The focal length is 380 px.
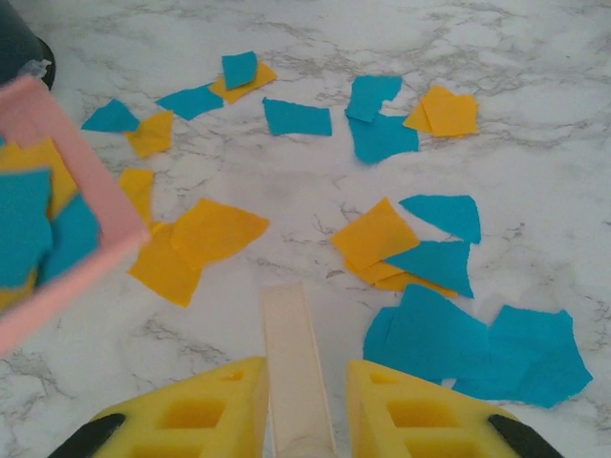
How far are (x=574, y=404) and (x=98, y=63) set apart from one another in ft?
1.81

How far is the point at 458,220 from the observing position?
30.7 cm

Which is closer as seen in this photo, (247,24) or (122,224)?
(122,224)

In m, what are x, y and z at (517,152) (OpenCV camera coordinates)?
(0.191, -0.072, 0.336)

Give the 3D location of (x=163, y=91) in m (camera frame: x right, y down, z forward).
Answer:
(-0.153, -0.152, 0.404)

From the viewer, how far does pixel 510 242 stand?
0.968 ft

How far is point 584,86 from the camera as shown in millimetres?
367

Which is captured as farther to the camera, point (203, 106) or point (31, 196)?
point (203, 106)

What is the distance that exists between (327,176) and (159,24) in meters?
0.32

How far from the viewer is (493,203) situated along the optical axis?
1.024 ft

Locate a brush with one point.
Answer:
[294, 353]

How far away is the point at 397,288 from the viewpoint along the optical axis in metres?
0.28

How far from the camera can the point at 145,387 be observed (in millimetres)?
262

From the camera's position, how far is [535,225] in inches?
11.82

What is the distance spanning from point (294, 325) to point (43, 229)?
0.12m

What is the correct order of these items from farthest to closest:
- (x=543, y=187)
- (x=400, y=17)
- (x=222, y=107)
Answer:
(x=400, y=17)
(x=222, y=107)
(x=543, y=187)

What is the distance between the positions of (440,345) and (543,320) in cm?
7.8

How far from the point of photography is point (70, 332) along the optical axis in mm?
284
